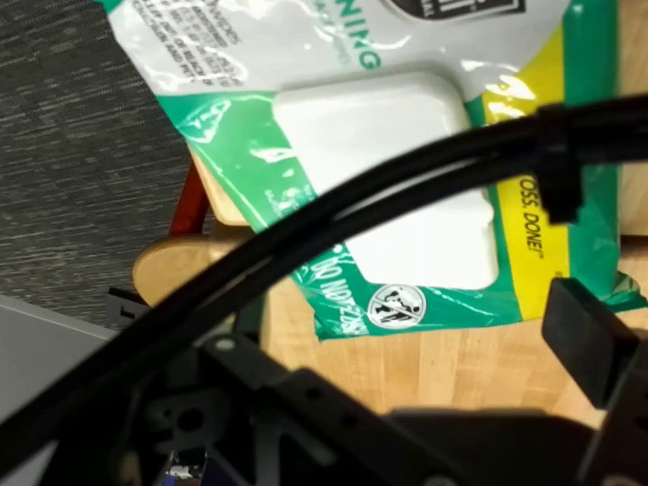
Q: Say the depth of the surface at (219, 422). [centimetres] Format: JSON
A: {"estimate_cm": 11.5}
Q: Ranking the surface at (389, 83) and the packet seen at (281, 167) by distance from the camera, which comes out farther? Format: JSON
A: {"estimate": "packet seen at (281, 167)"}
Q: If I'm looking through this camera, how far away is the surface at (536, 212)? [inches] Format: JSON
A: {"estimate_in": 7.2}
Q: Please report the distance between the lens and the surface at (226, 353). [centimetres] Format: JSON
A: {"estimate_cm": 11.2}
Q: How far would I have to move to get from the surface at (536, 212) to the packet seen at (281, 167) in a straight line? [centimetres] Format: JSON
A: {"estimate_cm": 9.5}
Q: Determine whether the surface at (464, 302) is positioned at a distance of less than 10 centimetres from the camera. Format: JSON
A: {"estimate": false}
